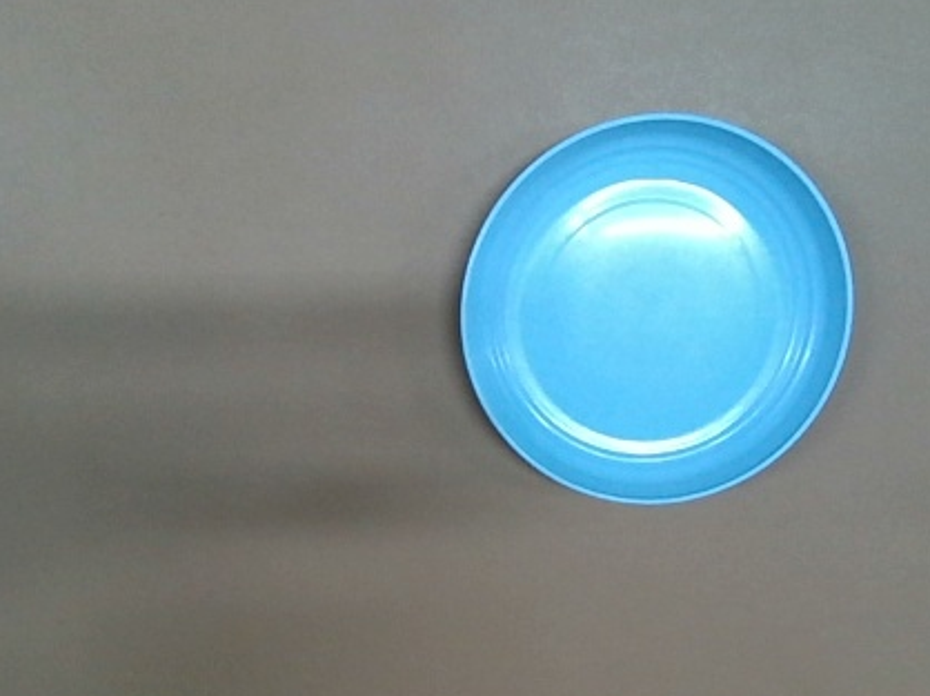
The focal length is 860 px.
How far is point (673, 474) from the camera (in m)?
0.467
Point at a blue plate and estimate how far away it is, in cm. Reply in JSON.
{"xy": [655, 296], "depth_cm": 45.3}
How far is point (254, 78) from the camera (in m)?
0.433
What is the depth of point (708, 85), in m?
0.429
